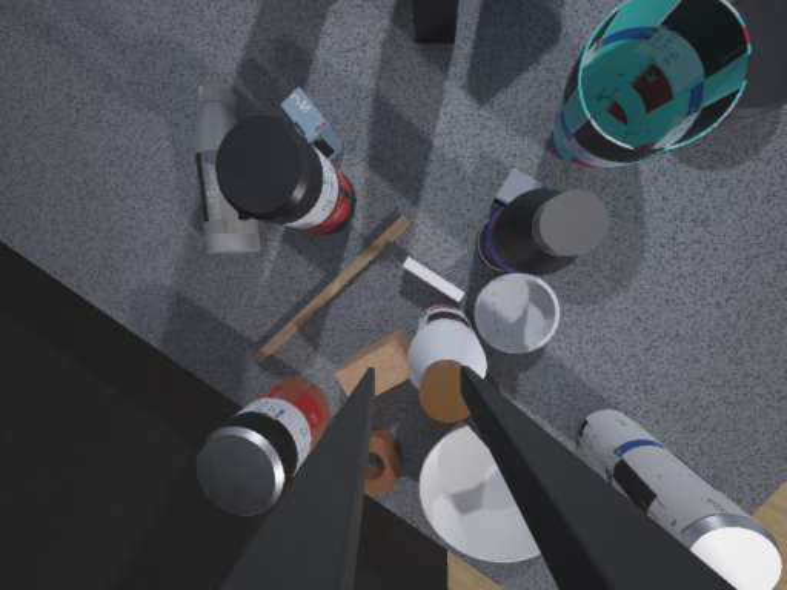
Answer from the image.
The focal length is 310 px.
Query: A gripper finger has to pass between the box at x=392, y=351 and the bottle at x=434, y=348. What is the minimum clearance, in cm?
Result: 0.9
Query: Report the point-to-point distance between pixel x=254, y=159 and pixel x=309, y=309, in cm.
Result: 16.3
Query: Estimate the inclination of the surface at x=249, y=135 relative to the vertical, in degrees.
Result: 90
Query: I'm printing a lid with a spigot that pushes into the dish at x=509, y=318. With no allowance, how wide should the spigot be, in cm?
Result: 6.7
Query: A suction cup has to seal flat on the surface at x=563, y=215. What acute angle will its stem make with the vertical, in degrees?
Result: 0
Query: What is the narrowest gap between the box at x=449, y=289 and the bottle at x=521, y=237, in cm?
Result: 3.3
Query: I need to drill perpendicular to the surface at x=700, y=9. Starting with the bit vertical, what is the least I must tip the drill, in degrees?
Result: 89
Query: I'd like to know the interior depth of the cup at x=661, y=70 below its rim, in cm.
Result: 8.9
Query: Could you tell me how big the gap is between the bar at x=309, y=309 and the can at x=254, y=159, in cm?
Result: 3.2
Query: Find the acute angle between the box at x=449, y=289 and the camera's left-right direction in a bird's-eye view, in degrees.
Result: 32
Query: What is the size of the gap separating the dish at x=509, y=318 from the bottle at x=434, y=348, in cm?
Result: 0.5
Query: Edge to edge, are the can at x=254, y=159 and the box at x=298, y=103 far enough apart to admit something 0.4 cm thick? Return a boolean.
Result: True
